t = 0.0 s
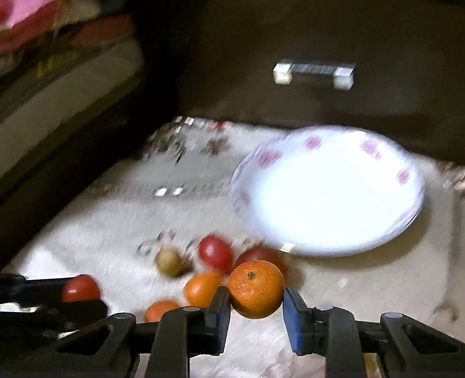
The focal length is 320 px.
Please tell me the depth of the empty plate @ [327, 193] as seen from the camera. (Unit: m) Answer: 0.307 metres
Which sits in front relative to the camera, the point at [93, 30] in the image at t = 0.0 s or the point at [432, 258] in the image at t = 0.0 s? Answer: the point at [432, 258] in the image at t = 0.0 s
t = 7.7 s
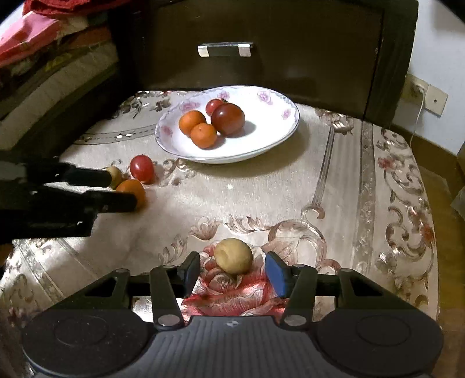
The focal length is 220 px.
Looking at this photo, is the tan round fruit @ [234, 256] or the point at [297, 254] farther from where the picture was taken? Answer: the point at [297, 254]
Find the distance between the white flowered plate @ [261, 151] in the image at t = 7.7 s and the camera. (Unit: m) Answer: 0.202 metres
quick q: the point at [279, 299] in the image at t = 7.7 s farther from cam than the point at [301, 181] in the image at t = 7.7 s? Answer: no
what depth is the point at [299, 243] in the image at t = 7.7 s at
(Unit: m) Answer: 0.174 metres
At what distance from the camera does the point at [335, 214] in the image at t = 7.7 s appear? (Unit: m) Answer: 0.186 metres
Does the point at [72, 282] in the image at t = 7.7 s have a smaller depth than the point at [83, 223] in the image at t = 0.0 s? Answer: yes
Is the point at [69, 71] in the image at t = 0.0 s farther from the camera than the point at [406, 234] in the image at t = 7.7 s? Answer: yes
